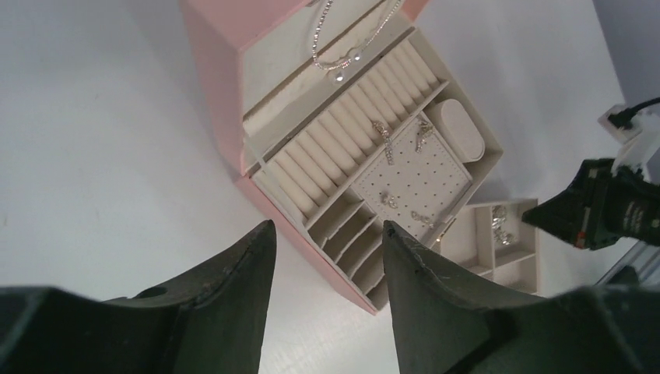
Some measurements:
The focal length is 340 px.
What's the distance from the claw tips to the jewelry at column 379, row 126? Give it in centimetres.
The fingertips are 19.3 centimeters from the jewelry at column 379, row 126.

Robot, is the box at column 301, row 142 under 35 centimeters from your finger tips? (Y/N)
Y

